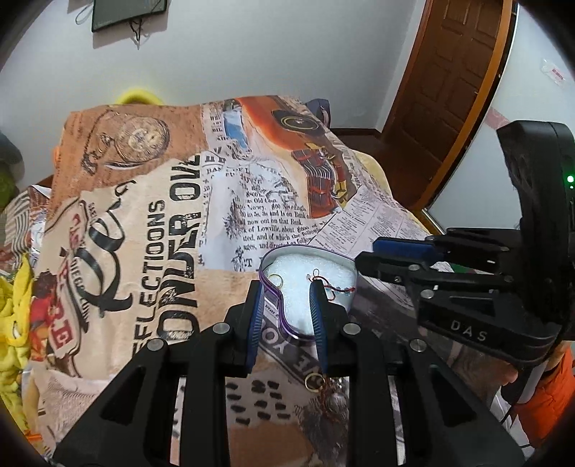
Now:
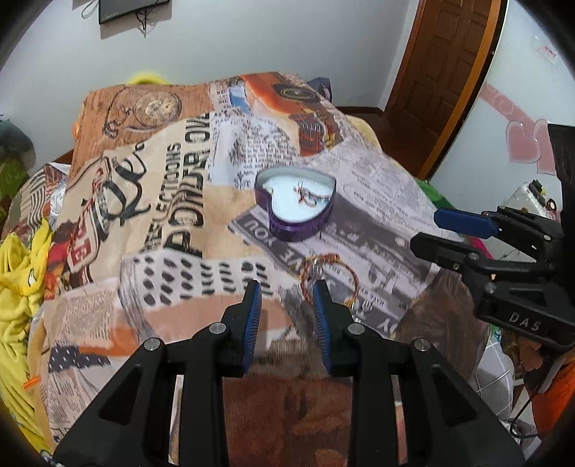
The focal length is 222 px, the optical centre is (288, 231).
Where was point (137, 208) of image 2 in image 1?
[116, 297]
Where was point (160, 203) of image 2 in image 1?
[143, 292]
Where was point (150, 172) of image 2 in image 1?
[129, 240]
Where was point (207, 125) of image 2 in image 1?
[197, 174]
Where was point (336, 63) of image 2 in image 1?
[335, 83]
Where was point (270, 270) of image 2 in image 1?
[284, 386]
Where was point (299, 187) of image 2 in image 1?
[314, 276]
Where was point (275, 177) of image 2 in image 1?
[283, 257]
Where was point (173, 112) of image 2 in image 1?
[160, 144]
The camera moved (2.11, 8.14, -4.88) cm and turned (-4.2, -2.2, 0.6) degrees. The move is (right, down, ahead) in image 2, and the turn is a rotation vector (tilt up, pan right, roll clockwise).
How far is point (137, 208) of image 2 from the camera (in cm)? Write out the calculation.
In image 1: (116, 297)
Lens distortion: too large to triangulate
Estimated depth: about 22.0 cm
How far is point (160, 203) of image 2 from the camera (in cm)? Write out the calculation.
In image 1: (143, 292)
Lens distortion: too large to triangulate
Estimated depth: about 23.5 cm
